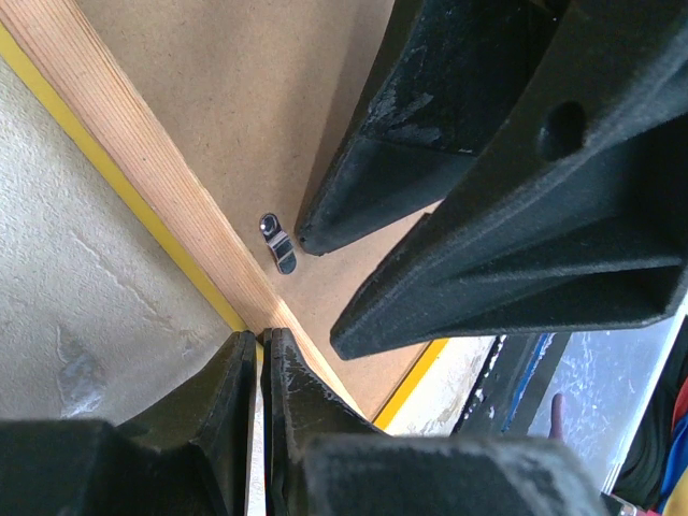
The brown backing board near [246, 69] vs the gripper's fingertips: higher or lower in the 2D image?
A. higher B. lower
A. higher
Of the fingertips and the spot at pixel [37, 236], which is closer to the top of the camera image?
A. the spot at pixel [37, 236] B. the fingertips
A. the spot at pixel [37, 236]
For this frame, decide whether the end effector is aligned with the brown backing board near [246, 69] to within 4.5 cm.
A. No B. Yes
A. No
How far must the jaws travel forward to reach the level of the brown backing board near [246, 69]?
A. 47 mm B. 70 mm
A. 47 mm
